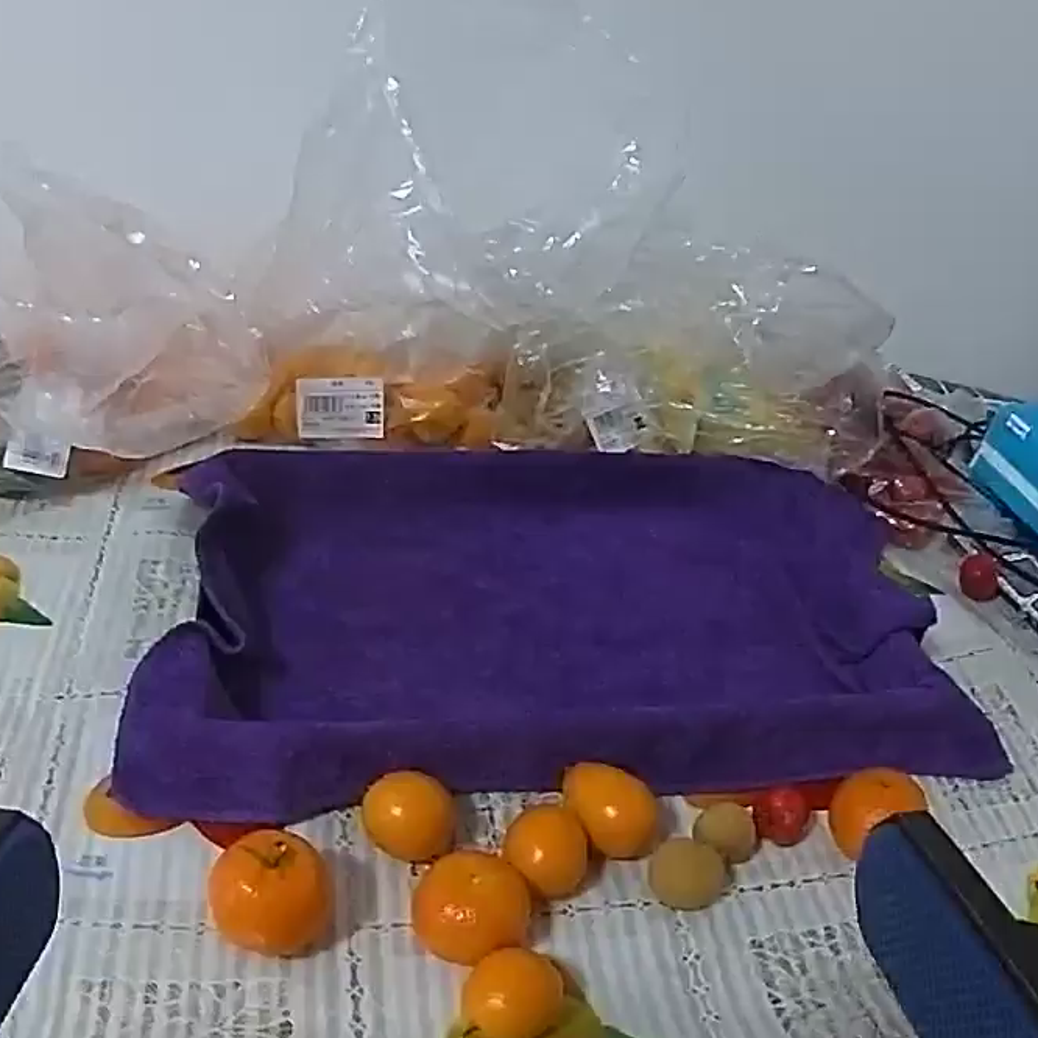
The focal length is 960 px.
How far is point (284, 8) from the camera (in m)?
0.537
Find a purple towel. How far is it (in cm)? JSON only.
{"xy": [471, 621], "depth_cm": 46.2}
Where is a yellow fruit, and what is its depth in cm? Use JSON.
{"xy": [515, 993], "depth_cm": 28.2}
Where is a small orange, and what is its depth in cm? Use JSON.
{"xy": [471, 903], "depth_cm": 30.5}
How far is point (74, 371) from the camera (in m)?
0.480
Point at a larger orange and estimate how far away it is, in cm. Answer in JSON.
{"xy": [617, 811], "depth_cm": 34.9}
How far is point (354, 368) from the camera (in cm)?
57.2
